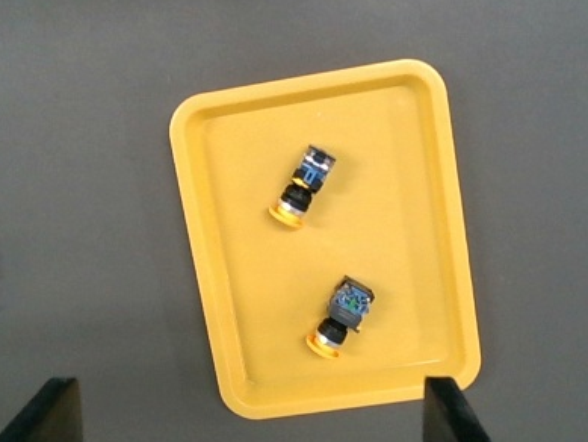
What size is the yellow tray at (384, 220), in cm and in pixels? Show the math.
True span: about 33.2 cm
Opposite edges: (302, 78), (356, 406)
Span in pixels = sqrt((356 - 302)^2 + (406 - 78)^2) = 332 px
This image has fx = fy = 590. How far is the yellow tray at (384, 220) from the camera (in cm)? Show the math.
Distance = focal length * true span / span in pixels = 590 * 33.2 / 332 = 59.0 cm
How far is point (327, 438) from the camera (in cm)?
63.2
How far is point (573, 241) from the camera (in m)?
0.583
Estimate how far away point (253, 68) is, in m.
0.581
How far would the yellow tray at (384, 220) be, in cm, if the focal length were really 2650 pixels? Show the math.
Distance = focal length * true span / span in pixels = 2650 * 33.2 / 332 = 265.0 cm
